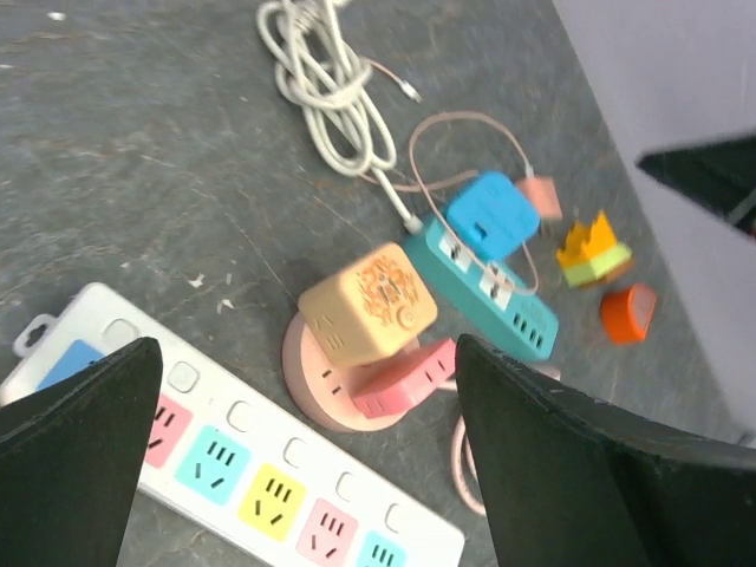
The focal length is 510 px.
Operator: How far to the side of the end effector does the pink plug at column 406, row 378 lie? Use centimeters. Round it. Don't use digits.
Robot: six centimetres right
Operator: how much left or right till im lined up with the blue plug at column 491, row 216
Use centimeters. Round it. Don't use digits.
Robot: fifteen centimetres right
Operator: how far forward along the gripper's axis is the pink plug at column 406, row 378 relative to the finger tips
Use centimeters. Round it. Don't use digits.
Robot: six centimetres
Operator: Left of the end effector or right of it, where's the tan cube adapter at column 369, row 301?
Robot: right
